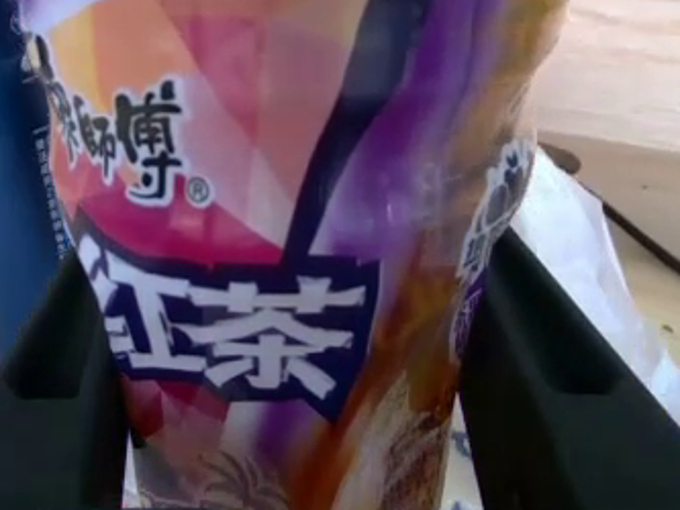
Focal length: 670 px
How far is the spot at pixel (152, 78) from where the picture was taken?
It's 0.059 m away.
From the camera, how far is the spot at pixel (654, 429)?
0.081 m.
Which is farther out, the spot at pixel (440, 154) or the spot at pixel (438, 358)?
The spot at pixel (438, 358) is deeper.
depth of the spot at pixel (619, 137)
Roughly 0.422 m from the viewpoint.
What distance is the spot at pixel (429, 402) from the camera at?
Depth: 0.094 m.
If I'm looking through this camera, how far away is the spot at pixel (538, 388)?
Estimated at 0.085 m.
